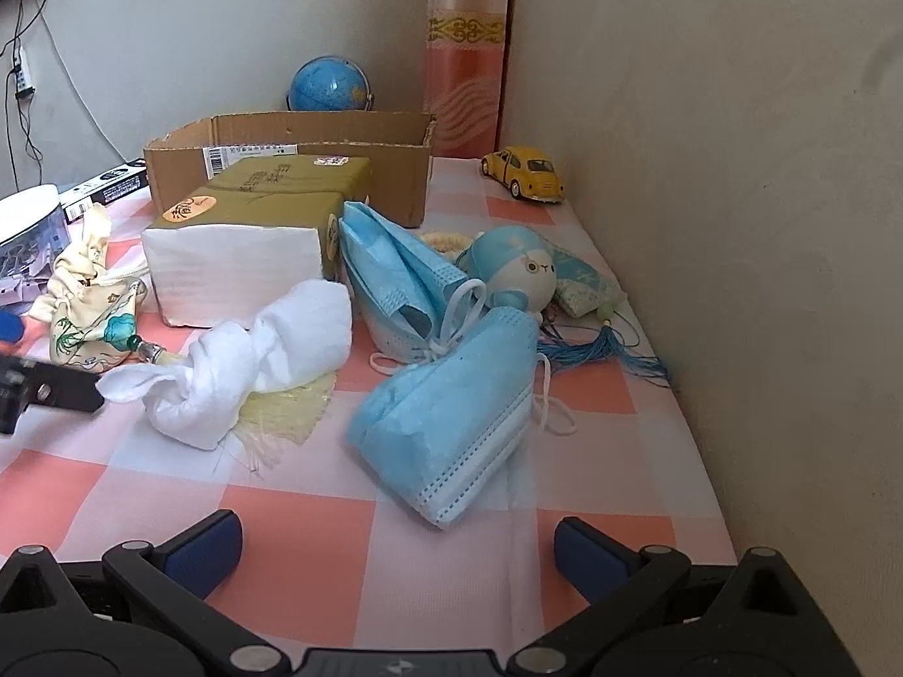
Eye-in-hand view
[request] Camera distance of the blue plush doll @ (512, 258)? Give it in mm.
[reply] 227mm
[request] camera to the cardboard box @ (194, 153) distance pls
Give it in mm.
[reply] 307mm
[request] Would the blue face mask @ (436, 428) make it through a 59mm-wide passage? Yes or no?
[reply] Yes
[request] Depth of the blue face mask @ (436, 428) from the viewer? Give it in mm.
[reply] 154mm
